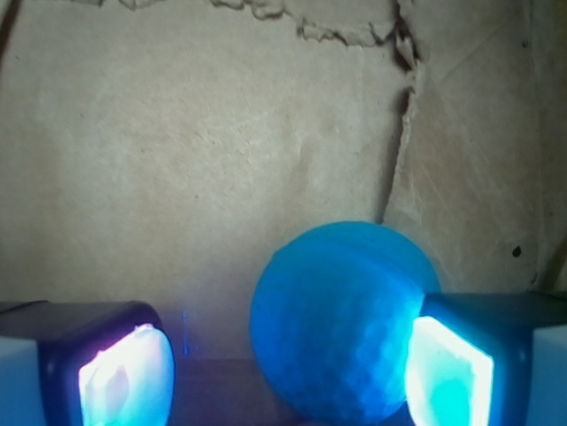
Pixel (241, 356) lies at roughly 7.7 cm from the camera.
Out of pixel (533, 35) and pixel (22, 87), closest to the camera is pixel (22, 87).
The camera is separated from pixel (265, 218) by 7.9 cm.
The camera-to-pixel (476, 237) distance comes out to 8.8 cm.
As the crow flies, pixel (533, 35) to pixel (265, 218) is 10.8 cm.
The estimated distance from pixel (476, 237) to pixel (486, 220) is 0.6 cm.
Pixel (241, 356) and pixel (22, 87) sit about 8.7 cm from each other.
